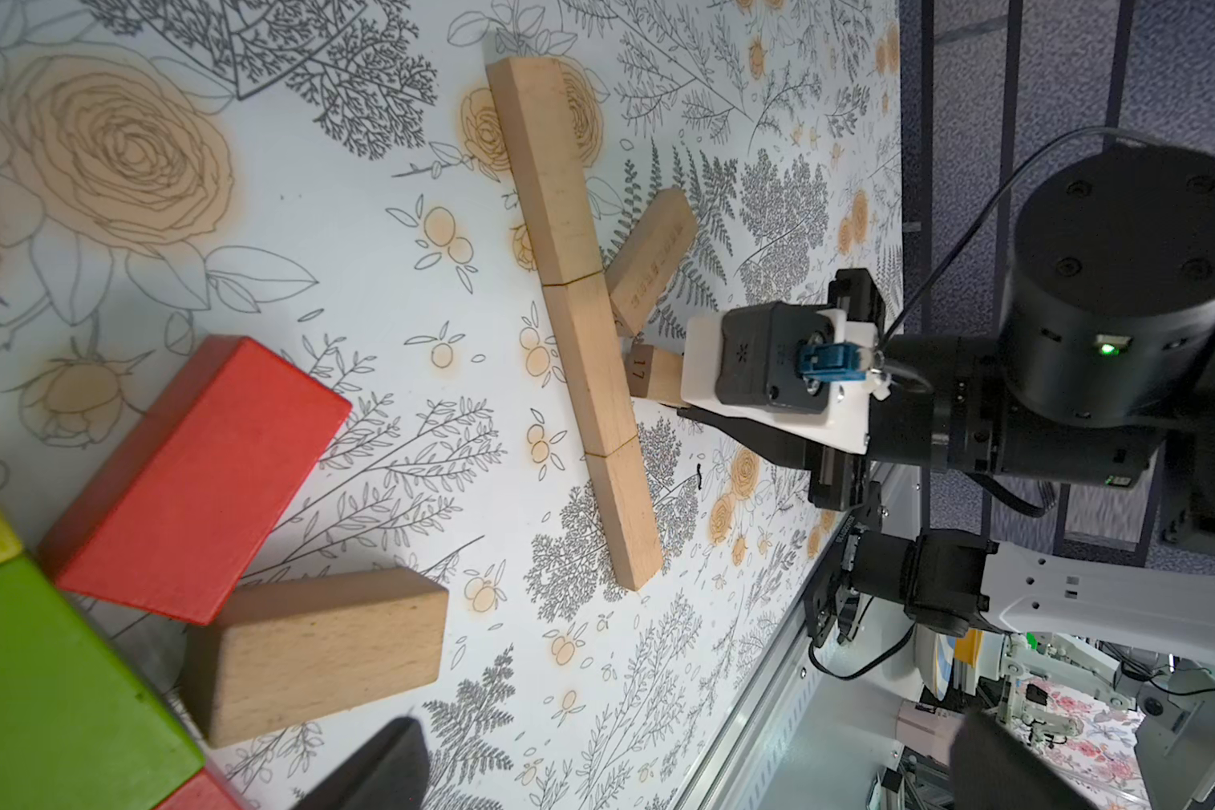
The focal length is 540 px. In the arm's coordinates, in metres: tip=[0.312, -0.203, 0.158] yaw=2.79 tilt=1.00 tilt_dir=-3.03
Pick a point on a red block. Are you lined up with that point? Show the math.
Red block: pixel (194, 471)
Spot straight below the gripper: (375, 598)
Gap right in the picture ~ -0.040 m
Gap up in the picture ~ 0.040 m
Picture right, in the arm's axes = (cos(yaw), sin(yaw)) = (cos(2.79), sin(2.79)) = (-0.939, 0.344)
Picture up, in the arm's axes = (-sin(yaw), cos(yaw)) = (-0.344, -0.939)
Move = gap right * picture right + gap up * picture up = -0.040 * (-0.939, 0.344) + 0.040 * (-0.344, -0.939) = (0.024, -0.051) m
Target = tip + move = (0.312, -0.203) + (0.024, -0.051) = (0.336, -0.254) m
Length of the move = sqrt(0.024**2 + (-0.051)**2) = 0.056 m
Lined up (within 0.02 m)? 0.056 >= 0.02, so no
